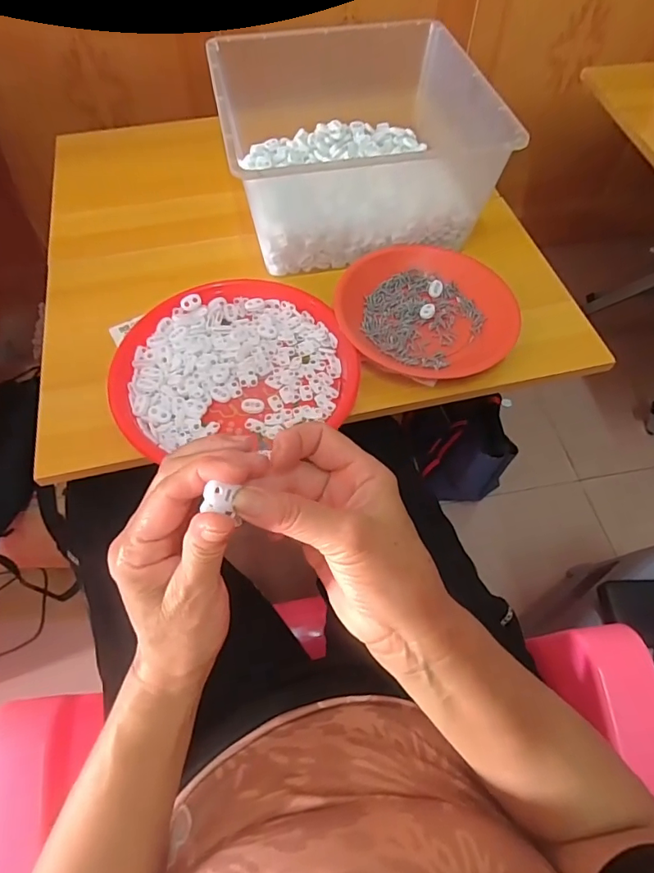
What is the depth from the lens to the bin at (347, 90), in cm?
58.7
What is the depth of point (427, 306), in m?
0.529
